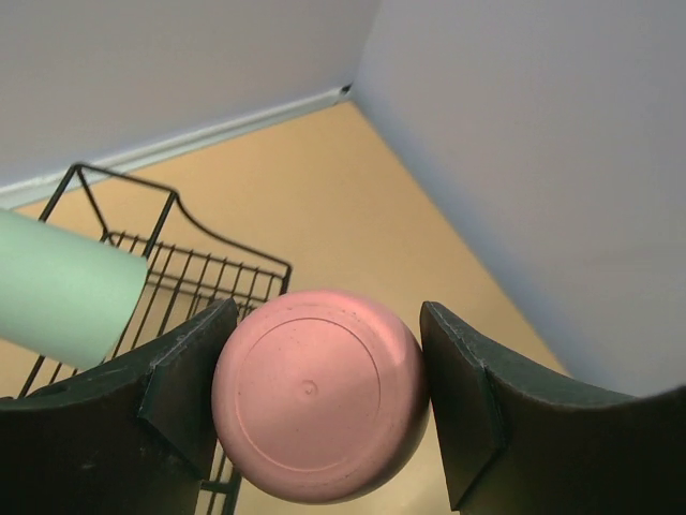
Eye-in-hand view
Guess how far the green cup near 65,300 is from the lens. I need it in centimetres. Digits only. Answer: 25.1
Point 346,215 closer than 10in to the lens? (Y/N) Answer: N
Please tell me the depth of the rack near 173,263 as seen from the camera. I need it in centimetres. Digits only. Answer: 57.5
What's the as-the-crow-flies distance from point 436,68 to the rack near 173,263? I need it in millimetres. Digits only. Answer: 497
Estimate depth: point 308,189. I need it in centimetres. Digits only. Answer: 69.1
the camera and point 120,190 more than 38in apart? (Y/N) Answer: N
